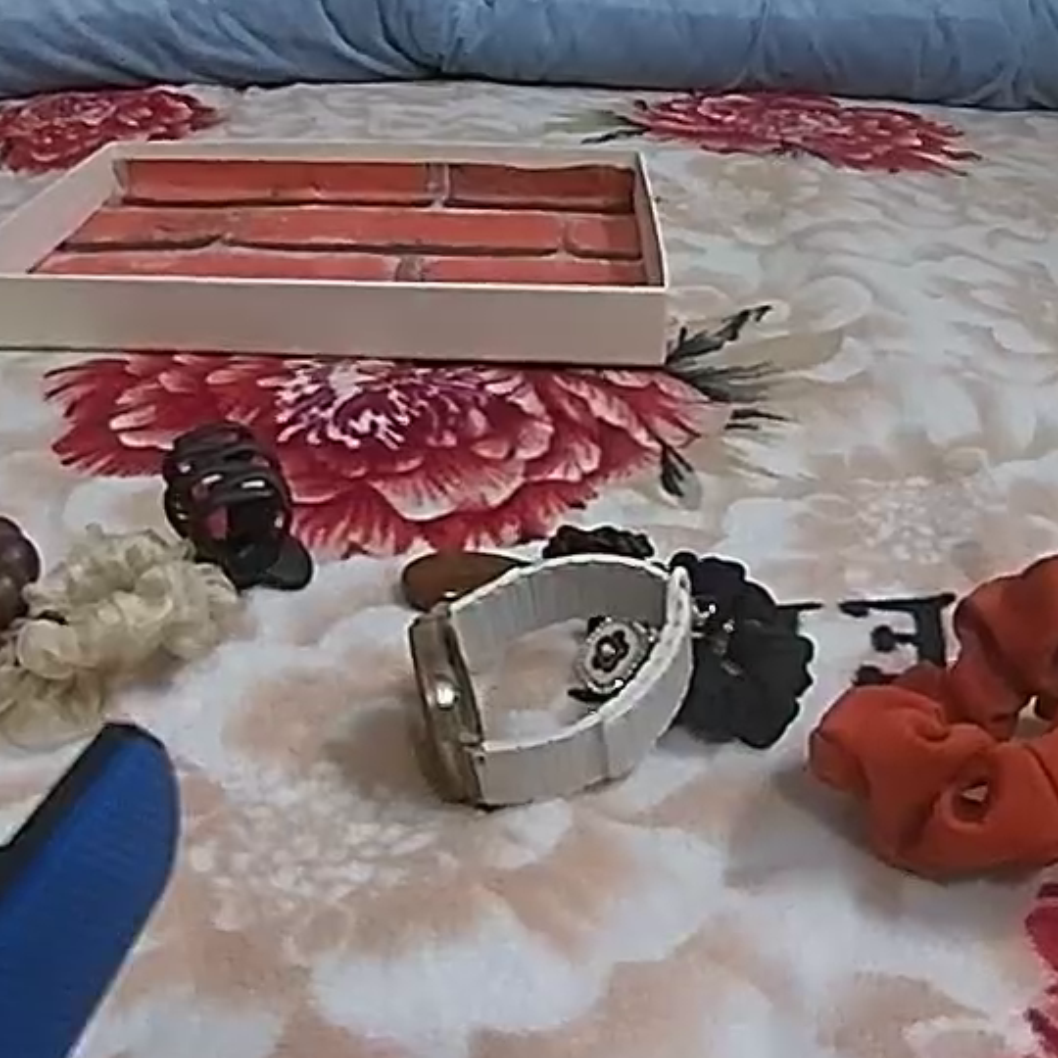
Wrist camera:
Input: Reading across the image the way English is read, which one comes earlier, the orange scrunchie at <955, 794> or the white-strapped watch at <475, 767>?
Output: the white-strapped watch
Input: Between the white-strapped watch at <475, 767> and the orange scrunchie at <955, 794>, which would min() with key set to pixel x return, the white-strapped watch at <475, 767> or the orange scrunchie at <955, 794>?
Output: the white-strapped watch
